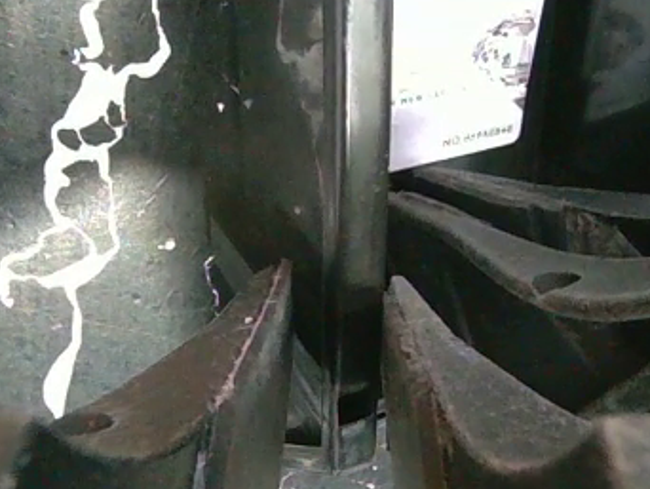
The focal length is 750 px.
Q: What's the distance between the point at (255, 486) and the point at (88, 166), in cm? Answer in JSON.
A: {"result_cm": 11.2}
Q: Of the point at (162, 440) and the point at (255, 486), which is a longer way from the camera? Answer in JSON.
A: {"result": "point at (255, 486)"}
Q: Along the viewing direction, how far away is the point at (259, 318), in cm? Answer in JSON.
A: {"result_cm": 11.3}
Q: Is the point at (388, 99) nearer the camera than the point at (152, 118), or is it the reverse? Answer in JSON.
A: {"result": "point at (388, 99)"}
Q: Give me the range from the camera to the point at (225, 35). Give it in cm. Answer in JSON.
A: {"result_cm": 17.9}
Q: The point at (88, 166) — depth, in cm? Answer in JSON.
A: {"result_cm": 18.0}
